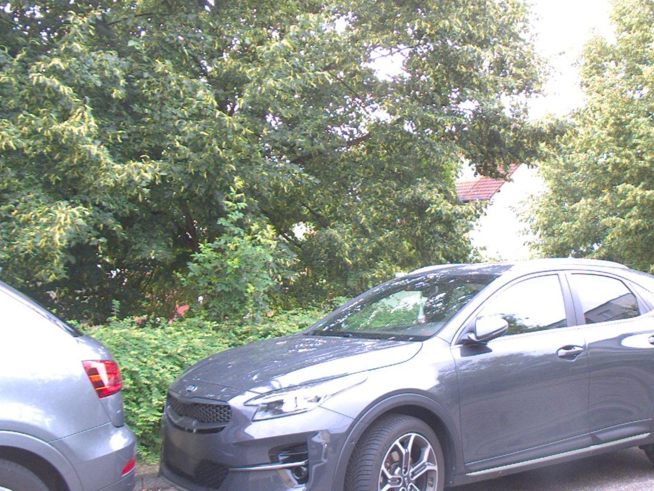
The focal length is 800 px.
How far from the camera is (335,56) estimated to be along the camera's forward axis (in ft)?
28.7

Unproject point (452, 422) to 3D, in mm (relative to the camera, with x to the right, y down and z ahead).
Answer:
(701, 942, 4472)

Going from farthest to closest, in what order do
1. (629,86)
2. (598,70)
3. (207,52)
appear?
(598,70), (629,86), (207,52)

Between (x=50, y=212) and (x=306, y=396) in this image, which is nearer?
(x=306, y=396)

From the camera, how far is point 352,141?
11072 millimetres

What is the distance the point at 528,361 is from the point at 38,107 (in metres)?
4.84

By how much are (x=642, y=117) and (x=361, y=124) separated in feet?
25.3

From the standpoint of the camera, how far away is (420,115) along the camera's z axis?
924 cm

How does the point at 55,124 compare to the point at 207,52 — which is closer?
the point at 55,124

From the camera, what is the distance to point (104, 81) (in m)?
7.73

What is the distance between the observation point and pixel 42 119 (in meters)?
6.99

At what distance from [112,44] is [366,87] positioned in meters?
3.11

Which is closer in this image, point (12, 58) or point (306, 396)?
point (306, 396)

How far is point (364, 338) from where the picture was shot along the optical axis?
4792 millimetres

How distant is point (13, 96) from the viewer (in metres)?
7.96

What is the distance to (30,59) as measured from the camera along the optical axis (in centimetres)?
857

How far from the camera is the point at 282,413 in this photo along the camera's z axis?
13.7 feet

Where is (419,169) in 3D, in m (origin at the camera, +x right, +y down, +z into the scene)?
(1.23, -0.97, 10.70)

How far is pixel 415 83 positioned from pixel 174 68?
3.55m

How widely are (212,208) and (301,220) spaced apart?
8.21 ft

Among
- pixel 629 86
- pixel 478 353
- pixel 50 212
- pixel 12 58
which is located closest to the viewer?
pixel 478 353

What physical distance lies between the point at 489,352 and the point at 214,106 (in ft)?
17.1

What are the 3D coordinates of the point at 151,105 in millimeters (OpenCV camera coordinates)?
(-1869, -1417, 8626)
